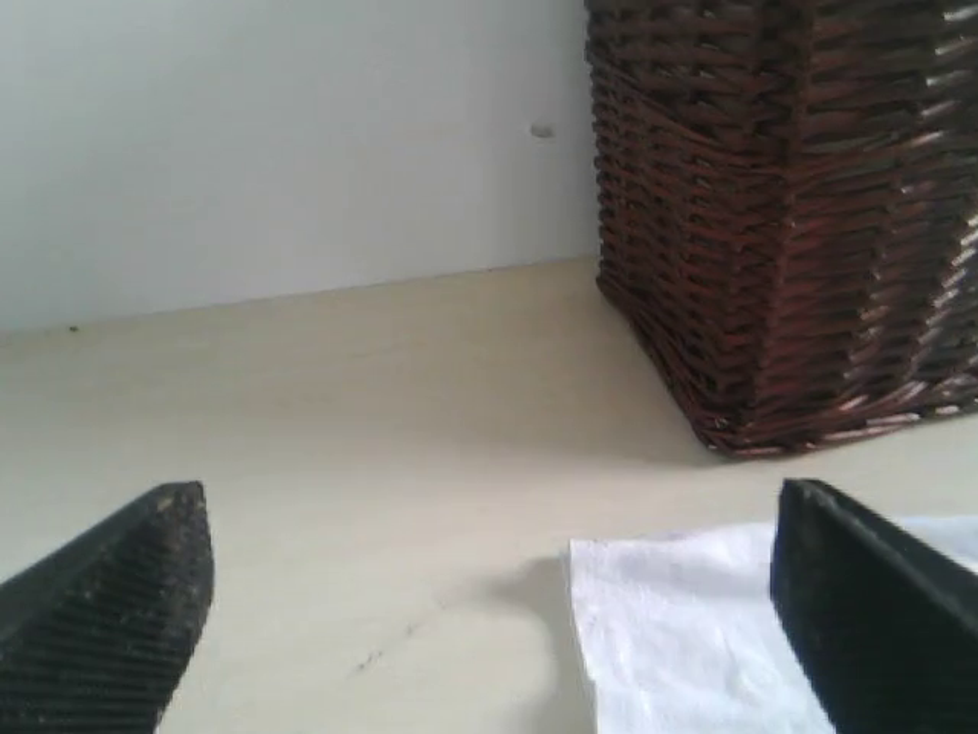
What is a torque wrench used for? It tightens a bolt or nut to a specific torque.
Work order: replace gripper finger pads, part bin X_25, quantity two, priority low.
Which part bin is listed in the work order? X_25
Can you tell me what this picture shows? A dark brown woven container and a white cloth sit on a pale surface in front of a light wall, with two dark ridged gripper fingers at the lower edges.
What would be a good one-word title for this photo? Wicker
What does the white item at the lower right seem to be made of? Soft fabric
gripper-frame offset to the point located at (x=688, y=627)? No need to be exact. 97 mm right, 194 mm down, 197 mm forward
